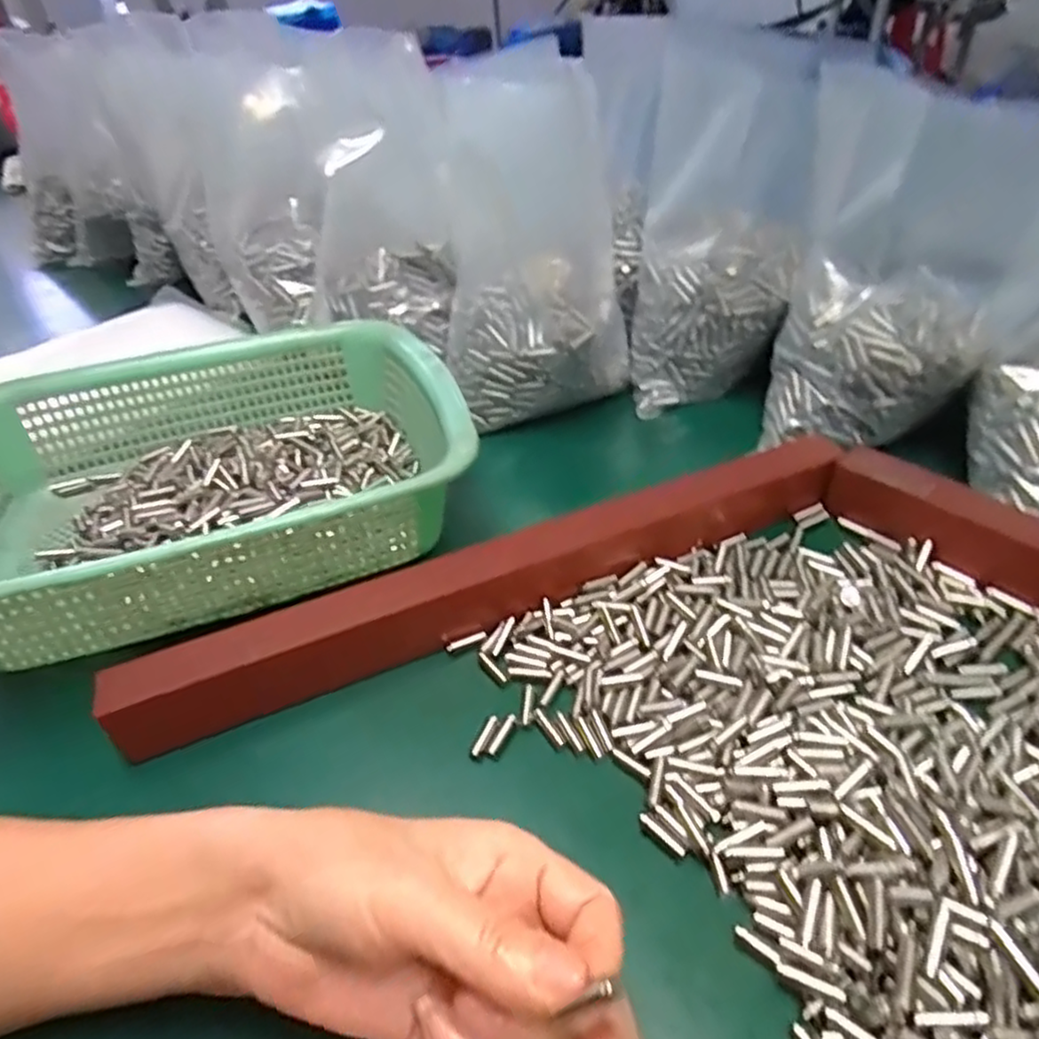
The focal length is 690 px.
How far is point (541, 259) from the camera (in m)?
0.468
